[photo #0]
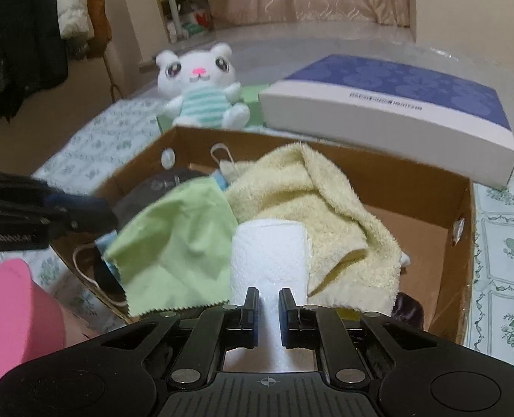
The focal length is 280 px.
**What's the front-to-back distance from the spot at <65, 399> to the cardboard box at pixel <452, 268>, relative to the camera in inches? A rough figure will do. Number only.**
5

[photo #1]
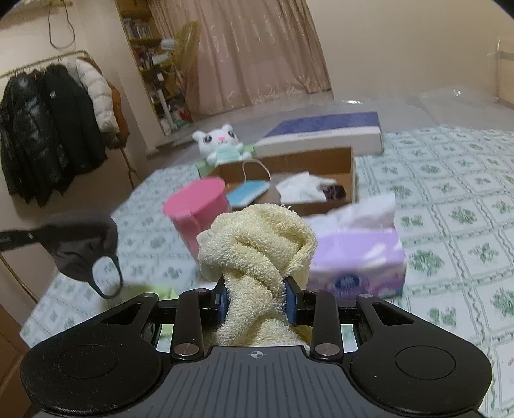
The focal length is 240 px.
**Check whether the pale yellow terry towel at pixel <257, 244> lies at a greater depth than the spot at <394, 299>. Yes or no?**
No.

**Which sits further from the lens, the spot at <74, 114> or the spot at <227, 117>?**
spot at <227, 117>

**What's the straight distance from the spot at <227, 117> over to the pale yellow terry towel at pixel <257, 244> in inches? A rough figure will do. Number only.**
76

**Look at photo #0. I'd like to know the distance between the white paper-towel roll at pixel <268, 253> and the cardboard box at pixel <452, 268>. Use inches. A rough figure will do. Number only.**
5

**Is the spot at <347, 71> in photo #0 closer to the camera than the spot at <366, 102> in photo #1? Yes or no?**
Yes.

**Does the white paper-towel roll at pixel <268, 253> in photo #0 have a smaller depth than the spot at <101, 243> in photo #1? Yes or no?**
Yes.

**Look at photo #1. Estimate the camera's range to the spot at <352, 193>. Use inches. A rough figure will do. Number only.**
13

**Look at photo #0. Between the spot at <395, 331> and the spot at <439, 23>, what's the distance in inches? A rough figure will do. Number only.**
46

